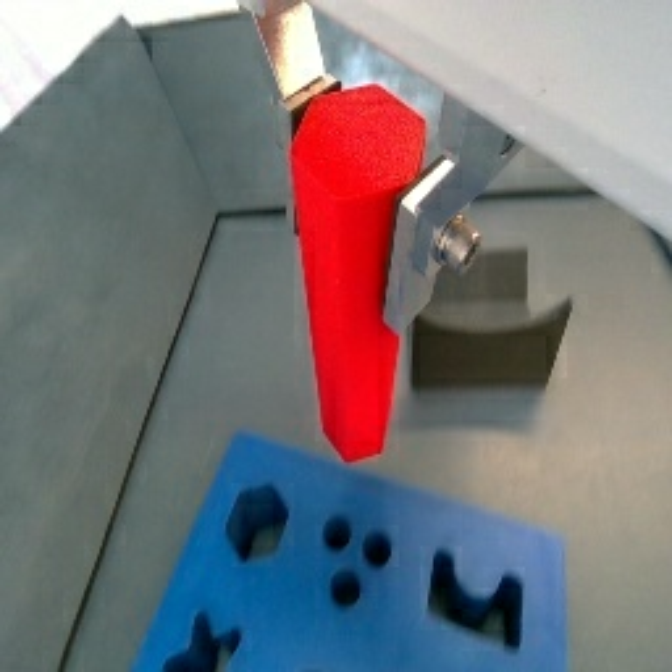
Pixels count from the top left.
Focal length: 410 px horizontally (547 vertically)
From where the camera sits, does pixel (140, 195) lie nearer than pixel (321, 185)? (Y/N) N
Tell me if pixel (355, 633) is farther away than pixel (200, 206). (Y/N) N
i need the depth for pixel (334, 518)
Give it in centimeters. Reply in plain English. Looks like 27.2 cm.
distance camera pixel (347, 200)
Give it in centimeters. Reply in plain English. About 11.2 cm.
